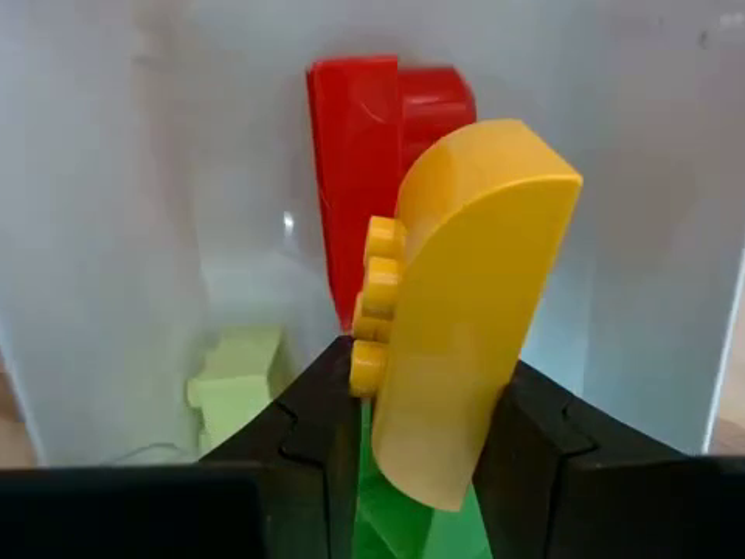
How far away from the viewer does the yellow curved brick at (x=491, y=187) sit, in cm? 6.5 cm.
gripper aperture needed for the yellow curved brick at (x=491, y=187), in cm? 2.3 cm.
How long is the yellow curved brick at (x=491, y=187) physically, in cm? 6.2 cm.
